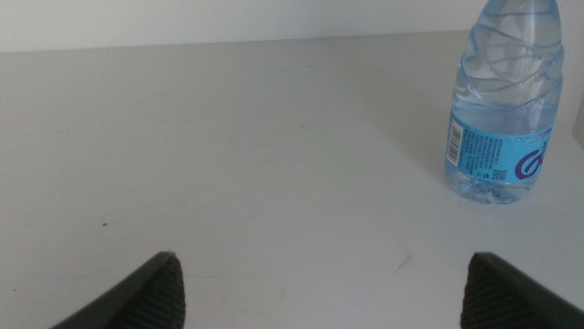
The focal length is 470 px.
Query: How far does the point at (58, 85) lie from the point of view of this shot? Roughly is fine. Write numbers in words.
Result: fifty-four centimetres
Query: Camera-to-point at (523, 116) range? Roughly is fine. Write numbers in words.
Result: twenty-nine centimetres
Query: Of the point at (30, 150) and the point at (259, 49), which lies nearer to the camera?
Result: the point at (30, 150)
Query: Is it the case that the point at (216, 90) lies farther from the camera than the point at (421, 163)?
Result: yes
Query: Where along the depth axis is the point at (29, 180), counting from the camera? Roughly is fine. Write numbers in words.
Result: thirty-nine centimetres
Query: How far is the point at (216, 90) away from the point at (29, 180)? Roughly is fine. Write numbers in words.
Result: twenty centimetres
